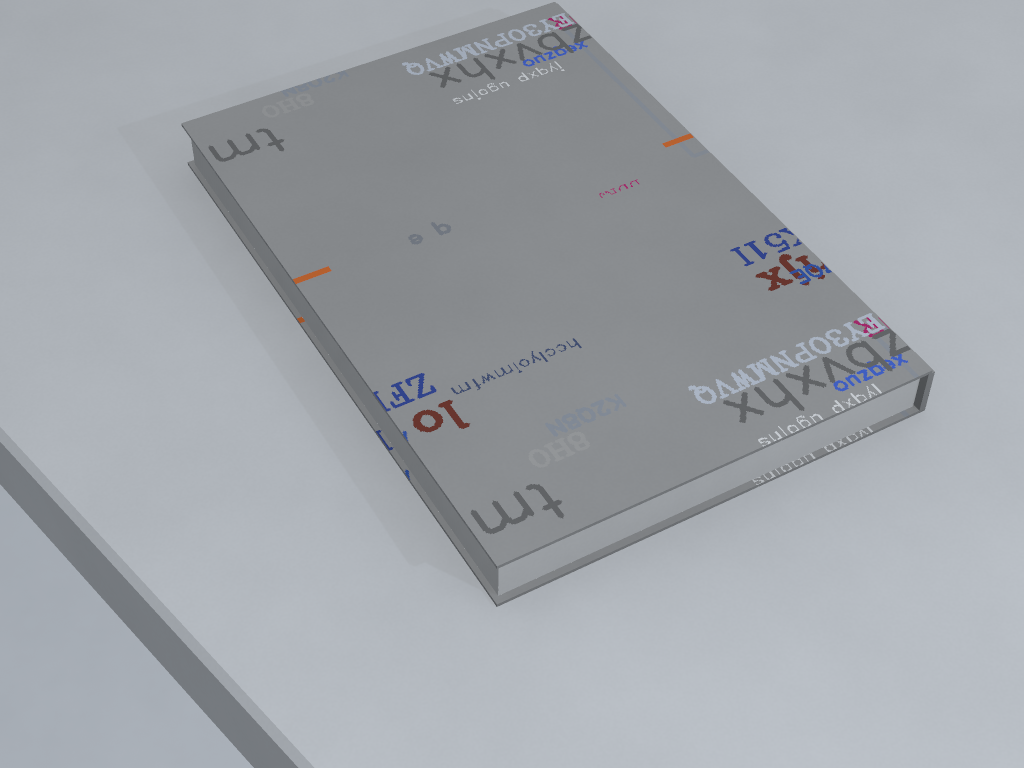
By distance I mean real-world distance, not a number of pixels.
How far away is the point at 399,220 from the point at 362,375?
0.193 ft

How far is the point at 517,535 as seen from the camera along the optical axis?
402mm

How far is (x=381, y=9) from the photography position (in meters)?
0.57

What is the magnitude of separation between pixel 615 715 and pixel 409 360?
10.7cm

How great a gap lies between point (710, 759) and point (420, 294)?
14.6cm

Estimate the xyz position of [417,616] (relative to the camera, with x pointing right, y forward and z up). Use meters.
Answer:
(-0.022, 0.405, -0.054)

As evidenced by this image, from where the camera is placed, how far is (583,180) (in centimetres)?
48.9

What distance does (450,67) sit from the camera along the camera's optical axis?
52.5cm

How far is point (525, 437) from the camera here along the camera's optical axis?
42.2cm

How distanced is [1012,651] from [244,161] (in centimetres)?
24.5

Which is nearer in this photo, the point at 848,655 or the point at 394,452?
the point at 848,655

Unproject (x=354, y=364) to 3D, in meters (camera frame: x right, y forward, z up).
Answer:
(-0.039, 0.439, 0.005)

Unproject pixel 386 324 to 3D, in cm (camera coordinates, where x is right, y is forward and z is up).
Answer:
(-3.2, 44.9, 1.5)

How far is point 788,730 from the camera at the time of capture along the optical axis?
1.261ft

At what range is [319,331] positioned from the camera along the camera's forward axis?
46.1 cm

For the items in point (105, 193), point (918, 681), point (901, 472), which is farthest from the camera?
point (105, 193)

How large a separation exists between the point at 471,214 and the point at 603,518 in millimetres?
111

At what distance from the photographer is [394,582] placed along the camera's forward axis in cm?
41.1

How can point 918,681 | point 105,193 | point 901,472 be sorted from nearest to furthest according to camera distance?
point 918,681
point 901,472
point 105,193

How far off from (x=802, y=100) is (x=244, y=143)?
0.563ft

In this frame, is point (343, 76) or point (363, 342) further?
point (343, 76)

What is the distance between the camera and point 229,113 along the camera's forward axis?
508mm

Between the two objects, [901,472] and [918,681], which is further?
[901,472]
